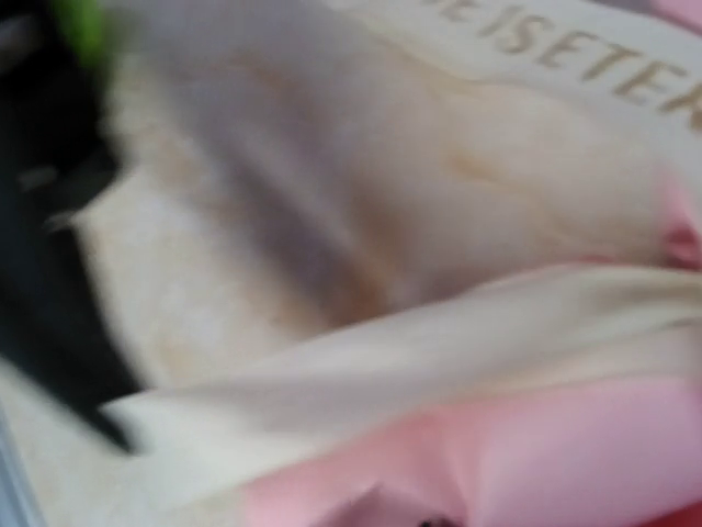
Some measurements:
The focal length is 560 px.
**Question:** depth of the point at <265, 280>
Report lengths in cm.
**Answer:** Around 19.3 cm.

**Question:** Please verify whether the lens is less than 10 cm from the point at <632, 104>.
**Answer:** nope

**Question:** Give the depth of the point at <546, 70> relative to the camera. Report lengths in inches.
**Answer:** 5.9 in from the camera.

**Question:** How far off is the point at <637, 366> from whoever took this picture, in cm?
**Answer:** Maybe 11.0 cm.

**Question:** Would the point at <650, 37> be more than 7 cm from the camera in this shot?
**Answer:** yep

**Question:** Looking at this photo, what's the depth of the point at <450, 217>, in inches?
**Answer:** Its depth is about 6.3 in.

